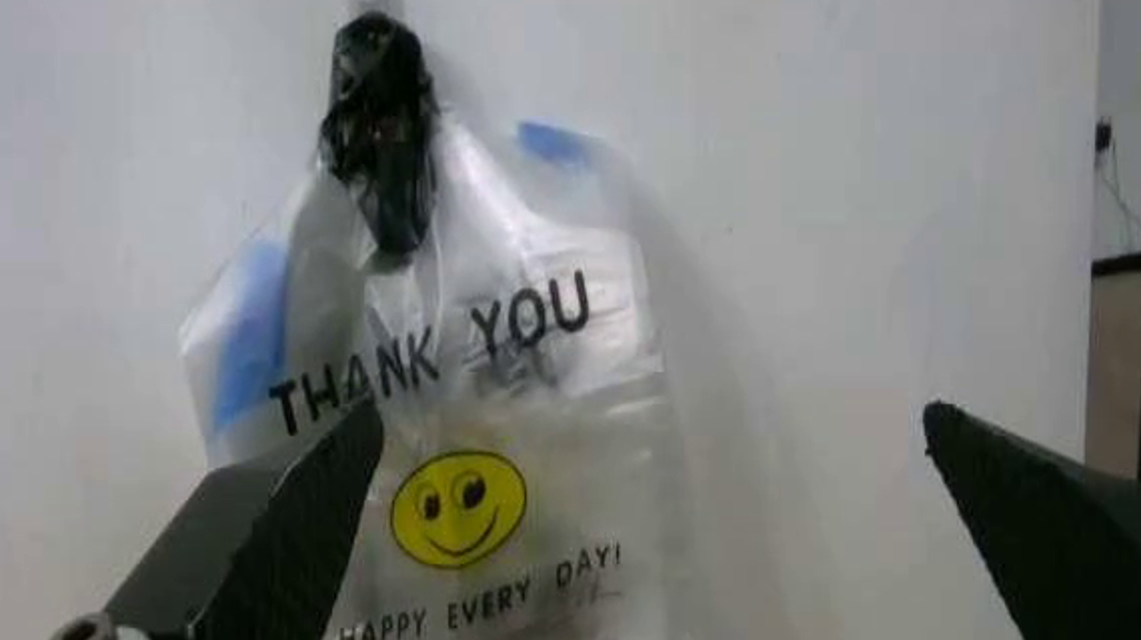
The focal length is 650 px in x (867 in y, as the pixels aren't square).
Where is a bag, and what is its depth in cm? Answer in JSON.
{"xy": [443, 273], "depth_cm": 46.4}
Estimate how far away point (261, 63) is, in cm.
47.9
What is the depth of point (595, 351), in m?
0.438
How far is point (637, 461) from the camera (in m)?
0.443
